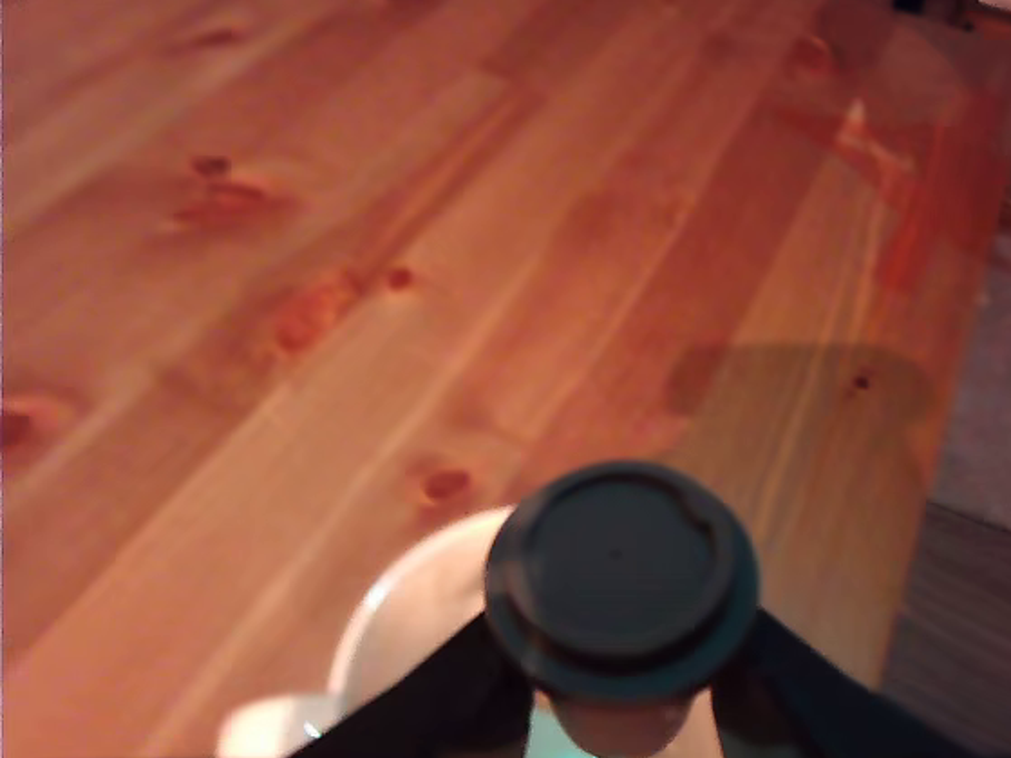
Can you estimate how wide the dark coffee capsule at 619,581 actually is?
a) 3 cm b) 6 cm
a)
